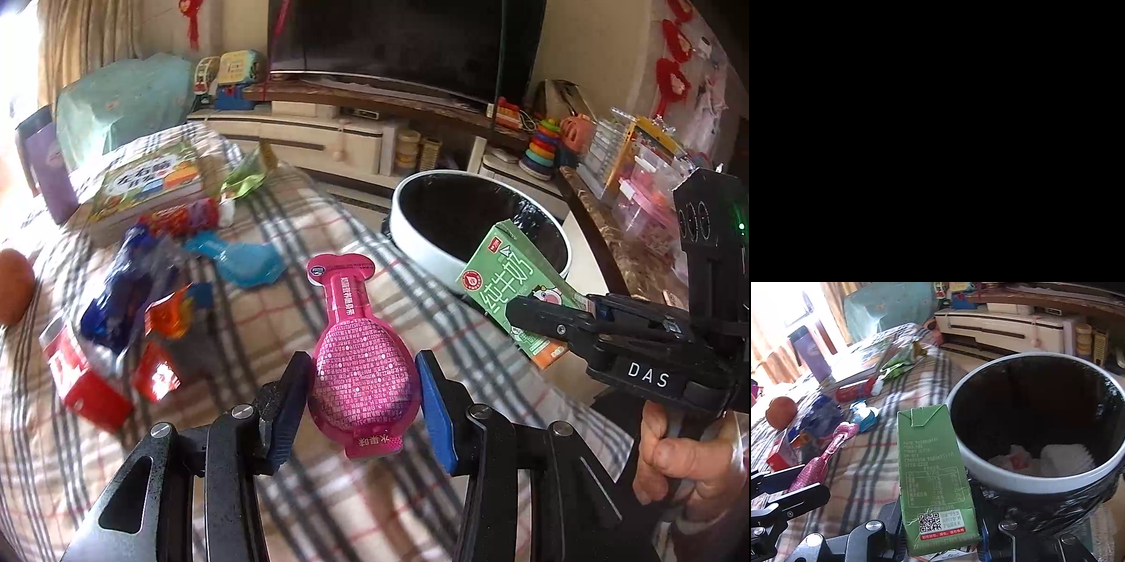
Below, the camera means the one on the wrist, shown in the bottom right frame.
**Question:** Give me the width of the green rectangular milk carton at 935,472, please. In mm, please. No need to be exact. Tell me briefly.
**Answer:** The green rectangular milk carton at 935,472: about 33 millimeters.

**Question:** Please determine how far apart the black liner at 1050,509 and the green rectangular milk carton at 935,472 are. In mm, please. No need to be exact. Tell me briefly.
**Answer:** About 103 millimeters apart.

